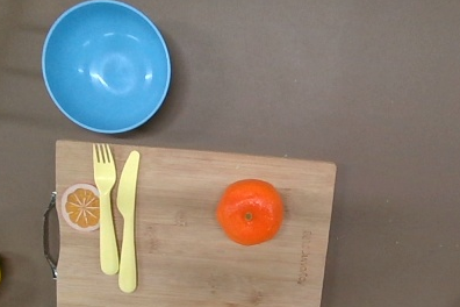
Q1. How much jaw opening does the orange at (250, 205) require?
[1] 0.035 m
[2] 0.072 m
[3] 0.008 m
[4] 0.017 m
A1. 2

